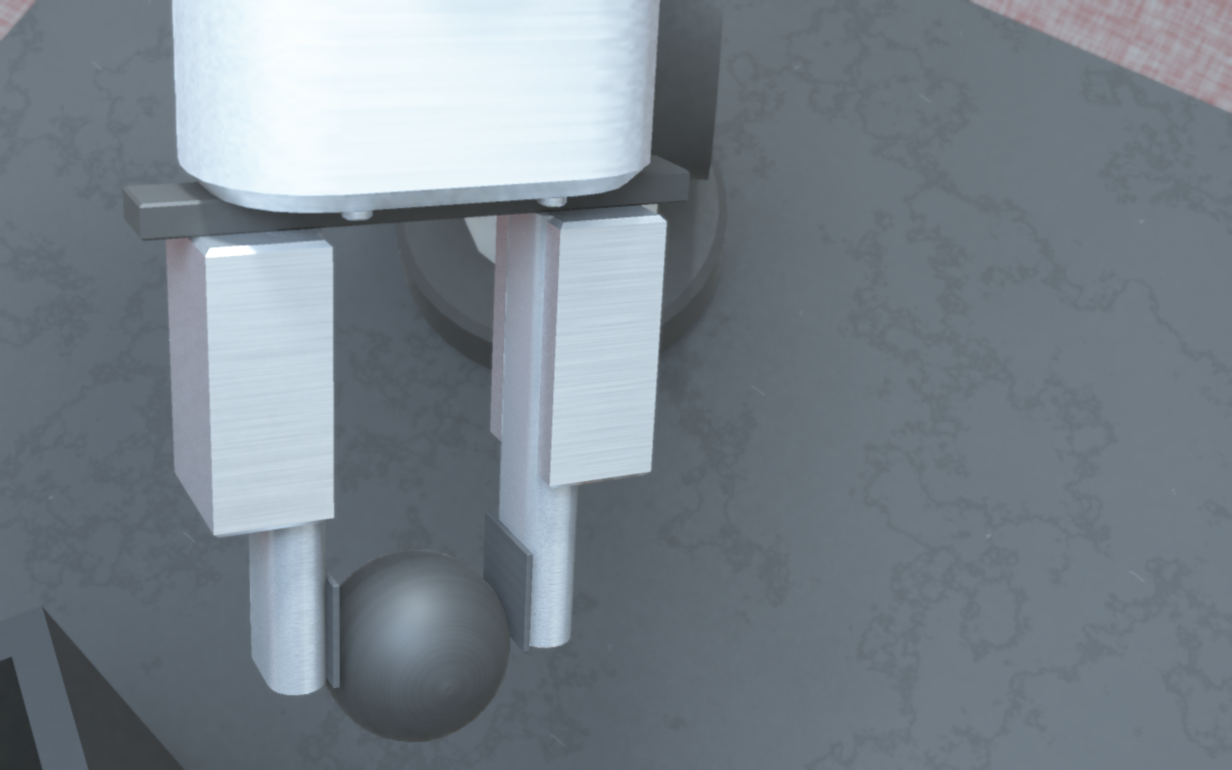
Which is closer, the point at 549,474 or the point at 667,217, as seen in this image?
the point at 549,474

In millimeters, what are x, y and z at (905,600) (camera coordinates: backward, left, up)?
(-711, -118, -88)

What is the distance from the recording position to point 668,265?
2.424ft

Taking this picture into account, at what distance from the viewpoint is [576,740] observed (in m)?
0.684

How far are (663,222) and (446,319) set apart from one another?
0.435m

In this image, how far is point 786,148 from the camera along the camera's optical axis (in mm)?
807

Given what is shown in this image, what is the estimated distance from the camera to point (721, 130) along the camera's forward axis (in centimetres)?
81.1

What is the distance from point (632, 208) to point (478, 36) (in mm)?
52

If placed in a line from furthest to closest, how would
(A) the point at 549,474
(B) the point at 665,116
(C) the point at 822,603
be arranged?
(C) the point at 822,603, (B) the point at 665,116, (A) the point at 549,474

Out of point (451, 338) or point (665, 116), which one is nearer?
point (665, 116)

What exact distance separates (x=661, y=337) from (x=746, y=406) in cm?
4.8

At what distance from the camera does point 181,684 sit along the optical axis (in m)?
0.692

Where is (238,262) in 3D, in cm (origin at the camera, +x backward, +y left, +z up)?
(-27.4, 5.9, 1.9)

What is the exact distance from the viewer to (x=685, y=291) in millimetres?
734

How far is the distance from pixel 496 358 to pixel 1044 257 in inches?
19.84

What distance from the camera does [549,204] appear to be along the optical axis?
0.290 meters

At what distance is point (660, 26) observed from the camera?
23.05 inches

